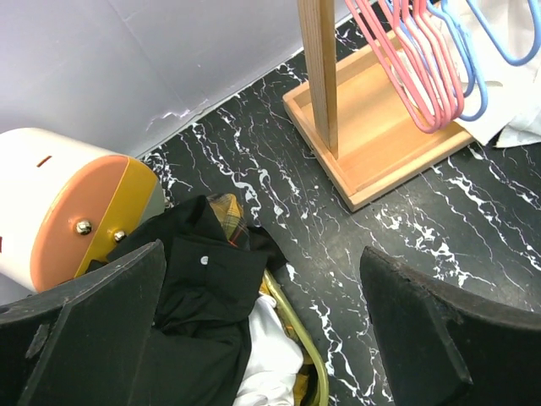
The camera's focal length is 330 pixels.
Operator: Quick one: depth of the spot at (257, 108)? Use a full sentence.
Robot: The range from the camera to the spot at (257, 108) is 655 millimeters.
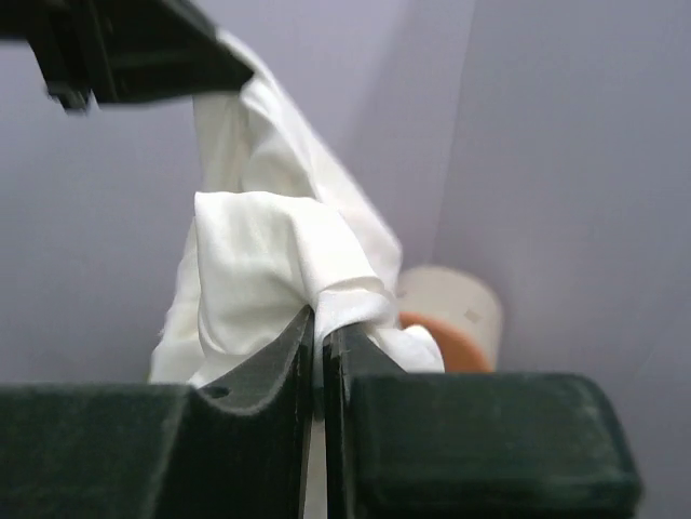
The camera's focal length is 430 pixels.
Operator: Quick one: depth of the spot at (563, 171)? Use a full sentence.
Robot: The range from the camera to the spot at (563, 171) is 600 millimeters.
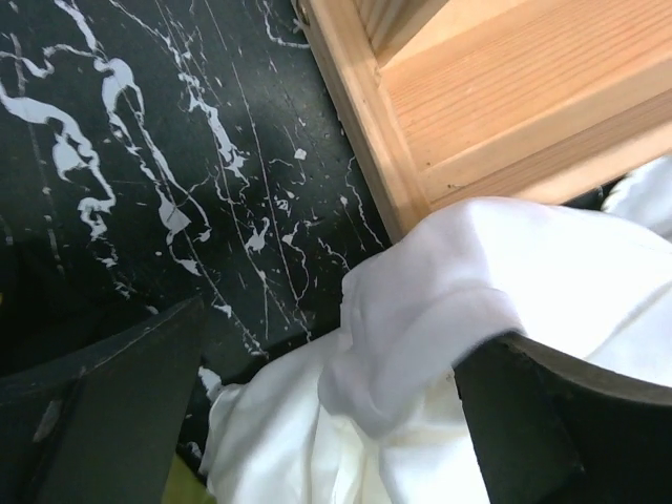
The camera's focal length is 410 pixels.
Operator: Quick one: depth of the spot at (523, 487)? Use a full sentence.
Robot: The range from the camera to the spot at (523, 487) is 89 millimeters.
